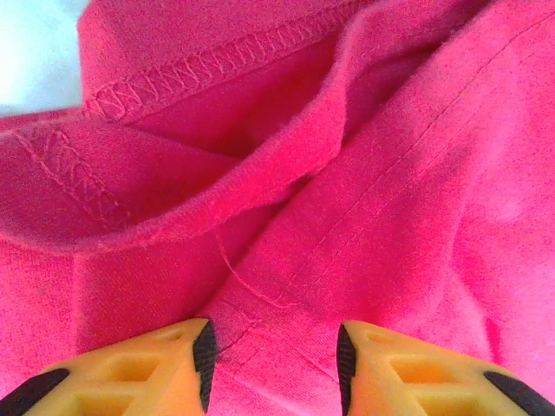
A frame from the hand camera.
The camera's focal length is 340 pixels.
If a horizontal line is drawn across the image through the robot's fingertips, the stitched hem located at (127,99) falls above it.
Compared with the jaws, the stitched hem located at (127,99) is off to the left.
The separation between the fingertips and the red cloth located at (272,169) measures 2 in.
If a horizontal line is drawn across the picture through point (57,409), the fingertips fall above it.
